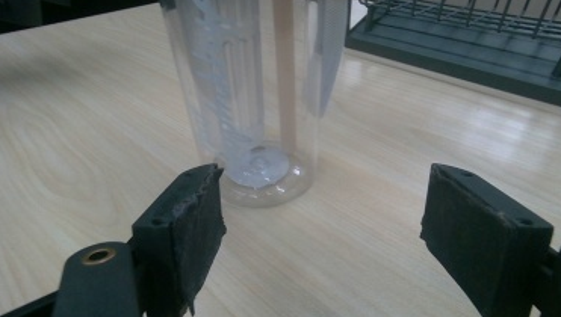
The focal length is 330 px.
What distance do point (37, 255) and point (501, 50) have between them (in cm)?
39.6

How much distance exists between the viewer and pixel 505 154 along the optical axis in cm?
22.0

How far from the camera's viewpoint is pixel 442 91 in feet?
0.967

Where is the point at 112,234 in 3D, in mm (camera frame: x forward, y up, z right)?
(178, -41, -90)

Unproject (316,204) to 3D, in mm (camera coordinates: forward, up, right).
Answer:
(189, -27, 21)

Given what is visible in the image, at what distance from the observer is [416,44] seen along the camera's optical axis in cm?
34.2

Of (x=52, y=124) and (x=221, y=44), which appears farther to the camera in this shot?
(x=52, y=124)

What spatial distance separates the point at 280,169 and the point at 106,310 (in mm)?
138

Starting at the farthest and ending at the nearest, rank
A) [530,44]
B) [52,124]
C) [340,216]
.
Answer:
[530,44]
[52,124]
[340,216]

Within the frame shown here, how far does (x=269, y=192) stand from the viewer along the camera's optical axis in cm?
18.7

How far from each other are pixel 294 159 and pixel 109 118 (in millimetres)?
174

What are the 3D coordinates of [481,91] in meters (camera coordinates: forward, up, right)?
(0.294, 0.062, 0.184)

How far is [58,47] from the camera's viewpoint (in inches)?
16.20

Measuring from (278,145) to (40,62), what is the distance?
0.342 meters

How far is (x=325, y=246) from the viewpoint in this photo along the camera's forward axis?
0.166 m

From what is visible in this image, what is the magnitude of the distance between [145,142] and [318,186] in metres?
0.133

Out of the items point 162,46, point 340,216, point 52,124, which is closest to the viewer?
point 340,216

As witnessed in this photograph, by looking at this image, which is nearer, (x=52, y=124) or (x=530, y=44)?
(x=52, y=124)

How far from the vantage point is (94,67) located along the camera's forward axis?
1.172 ft

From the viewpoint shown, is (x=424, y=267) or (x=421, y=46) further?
(x=421, y=46)

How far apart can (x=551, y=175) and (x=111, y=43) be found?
0.465 metres

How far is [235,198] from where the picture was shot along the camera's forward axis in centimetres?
18.9

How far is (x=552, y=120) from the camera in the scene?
0.832 feet
